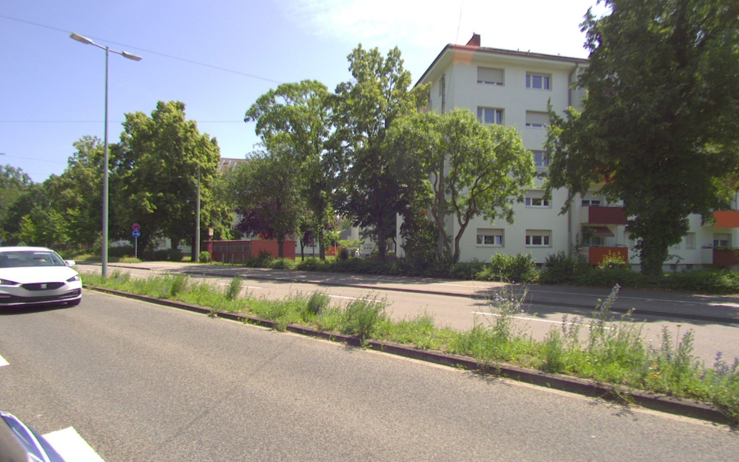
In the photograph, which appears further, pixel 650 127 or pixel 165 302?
pixel 650 127

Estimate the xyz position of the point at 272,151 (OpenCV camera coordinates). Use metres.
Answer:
(-7.28, -5.79, 31.78)

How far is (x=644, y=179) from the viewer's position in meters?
14.5

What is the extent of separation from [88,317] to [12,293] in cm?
351

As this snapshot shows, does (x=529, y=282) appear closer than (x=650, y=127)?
No

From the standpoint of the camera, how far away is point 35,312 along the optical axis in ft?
30.5

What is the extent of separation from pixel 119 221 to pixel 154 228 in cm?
1131

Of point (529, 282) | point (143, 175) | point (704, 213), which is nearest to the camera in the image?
point (704, 213)

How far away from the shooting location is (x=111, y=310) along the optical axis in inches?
373

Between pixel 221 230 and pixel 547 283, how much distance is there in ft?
134

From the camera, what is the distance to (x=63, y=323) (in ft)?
26.0

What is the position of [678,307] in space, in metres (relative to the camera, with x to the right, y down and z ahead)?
(7.69, 1.86, 10.38)

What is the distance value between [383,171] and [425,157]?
2842 mm

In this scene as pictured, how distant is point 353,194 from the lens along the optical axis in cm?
2749

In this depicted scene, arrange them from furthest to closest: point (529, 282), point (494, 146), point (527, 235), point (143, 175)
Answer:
1. point (143, 175)
2. point (527, 235)
3. point (494, 146)
4. point (529, 282)

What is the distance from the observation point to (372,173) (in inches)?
867

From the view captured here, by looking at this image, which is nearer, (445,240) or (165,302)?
(165,302)

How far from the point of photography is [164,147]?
44031mm

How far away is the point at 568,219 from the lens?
95.7 ft

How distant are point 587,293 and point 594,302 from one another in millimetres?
2011

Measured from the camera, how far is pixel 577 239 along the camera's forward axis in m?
28.5

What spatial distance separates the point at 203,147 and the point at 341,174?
28.5 metres

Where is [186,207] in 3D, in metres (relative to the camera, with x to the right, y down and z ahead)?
(-19.84, -2.43, 45.99)
